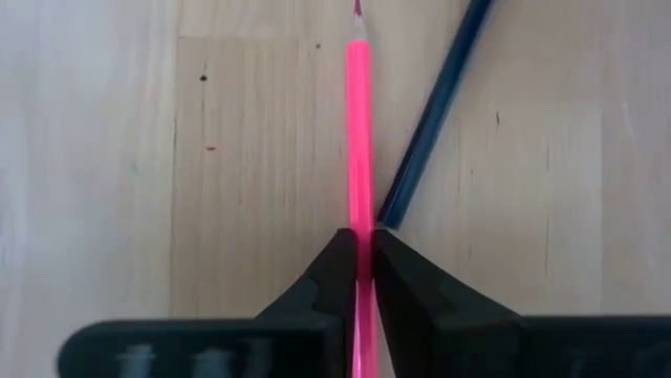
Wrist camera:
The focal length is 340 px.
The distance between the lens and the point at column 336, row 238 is 9.7 centimeters.
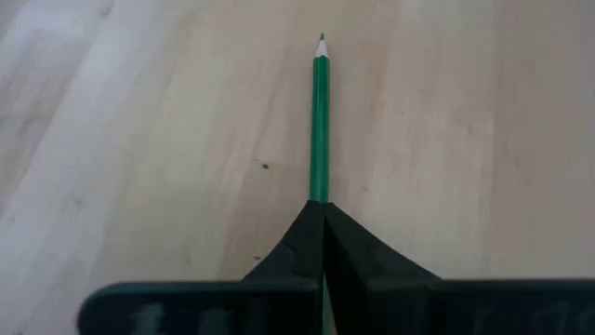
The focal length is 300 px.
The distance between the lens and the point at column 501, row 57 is 12.3 centimeters.
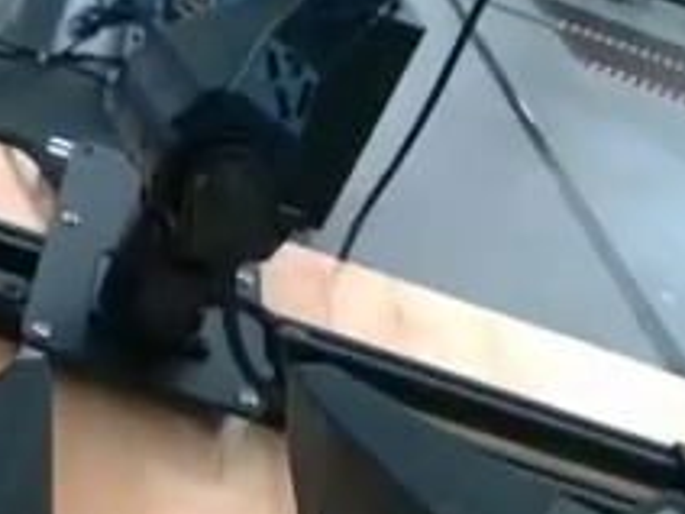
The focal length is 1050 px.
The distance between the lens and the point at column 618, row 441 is 63.9 centimeters.
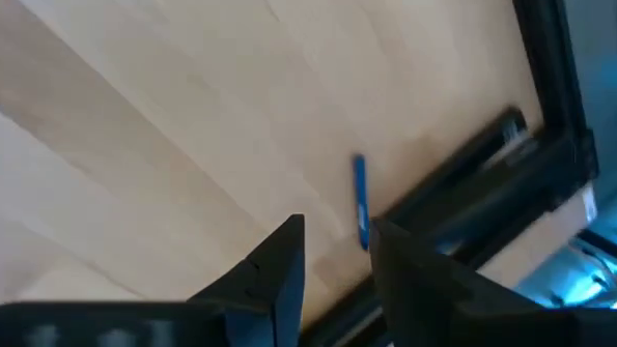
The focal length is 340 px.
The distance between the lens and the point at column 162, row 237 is 21.4 centimeters.
